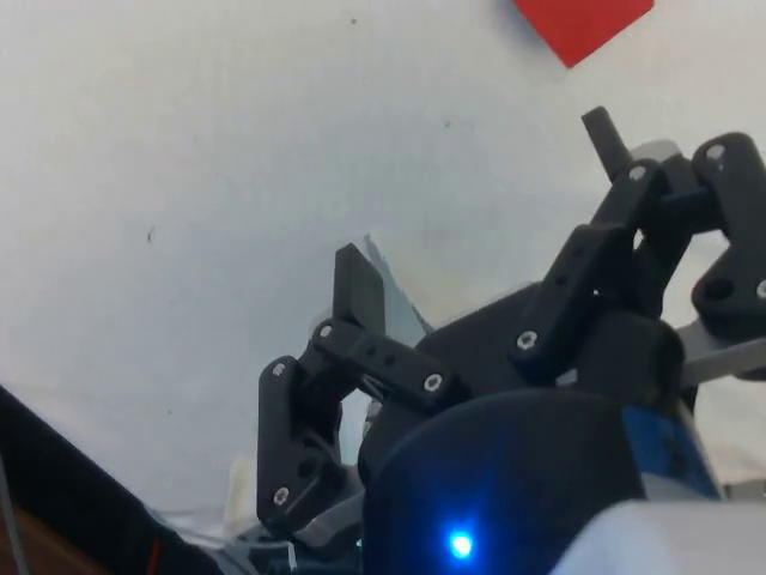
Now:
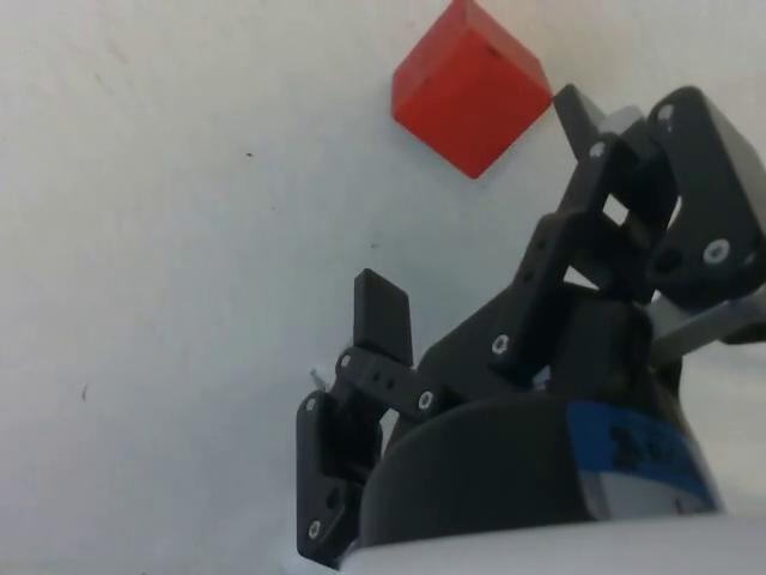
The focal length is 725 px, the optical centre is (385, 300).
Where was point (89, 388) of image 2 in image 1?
[155, 231]
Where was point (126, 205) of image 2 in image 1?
[228, 57]
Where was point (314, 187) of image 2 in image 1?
[407, 62]
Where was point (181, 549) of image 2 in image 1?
[209, 392]
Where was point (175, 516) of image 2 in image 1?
[210, 362]
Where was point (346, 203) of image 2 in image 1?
[433, 81]
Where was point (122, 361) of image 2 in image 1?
[192, 209]
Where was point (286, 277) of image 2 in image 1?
[362, 146]
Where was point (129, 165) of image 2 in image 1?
[240, 19]
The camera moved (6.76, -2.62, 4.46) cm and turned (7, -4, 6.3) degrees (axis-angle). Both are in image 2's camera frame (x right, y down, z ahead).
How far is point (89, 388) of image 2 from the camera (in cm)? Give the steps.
Match in image 1: (155, 231)
Lens distortion: small
Without the rotation = (155, 231) rotated by (-7, 4, -6.3) degrees = (209, 342)
Shift in x = 209 - 89 = 120 px
Pixels from centre = 209 - 385 = -176 px
Depth = (focal length × move right - pixels from centre × move ahead) / shift = (725 × 6.76 - (-176) × 4.46) / 120 = (4901 - (-784.96)) / 120 = 5685.96 / 120 = 47.4 cm
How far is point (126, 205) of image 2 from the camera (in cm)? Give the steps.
Match in image 1: (228, 57)
Lens distortion: small
Without the rotation = (228, 57) rotated by (-7, 4, -6.3) degrees = (264, 169)
Shift in x = 264 - 126 = 138 px
Pixels from centre = 264 - 385 = -121 px
Depth = (focal length × move right - pixels from centre × move ahead) / shift = (725 × 6.76 - (-121) × 4.46) / 138 = (4901 - (-539.66)) / 138 = 5440.66 / 138 = 39.4 cm
